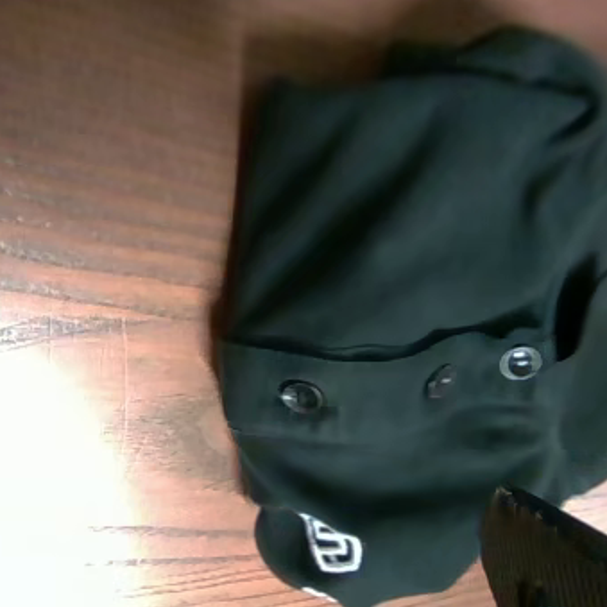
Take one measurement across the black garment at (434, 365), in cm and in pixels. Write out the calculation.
Actual size ≈ 19.5 cm
Edge pixels: (337, 599), (568, 46)
Size in pixels = √((568 − 337)² + (599 − 46)²) = 599 px
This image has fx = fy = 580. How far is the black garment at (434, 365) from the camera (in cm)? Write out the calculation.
Distance from the camera = focal length × actual size ÷ size in pixels = 580 × 19.5 ÷ 599 = 18.9 cm
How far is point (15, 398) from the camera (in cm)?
17.3
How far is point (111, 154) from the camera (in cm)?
16.8
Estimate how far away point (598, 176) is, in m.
0.194
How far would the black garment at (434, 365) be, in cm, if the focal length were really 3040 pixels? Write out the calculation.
Distance from the camera = focal length × actual size ÷ size in pixels = 3040 × 19.5 ÷ 599 = 99.0 cm
